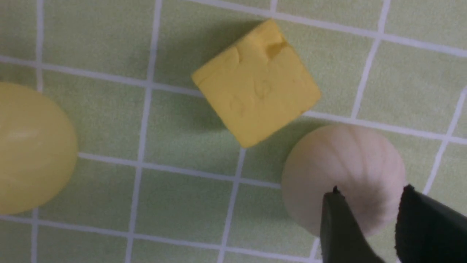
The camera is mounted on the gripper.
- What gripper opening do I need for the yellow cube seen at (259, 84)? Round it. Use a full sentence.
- The width of the yellow cube seen at (259, 84) is 4 cm.
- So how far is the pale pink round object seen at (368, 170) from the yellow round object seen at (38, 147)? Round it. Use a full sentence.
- As the crow flies, the pale pink round object seen at (368, 170) to the yellow round object seen at (38, 147) is 13 cm.
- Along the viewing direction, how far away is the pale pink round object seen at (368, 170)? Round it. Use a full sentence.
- The distance from the camera to the pale pink round object seen at (368, 170) is 13 cm.
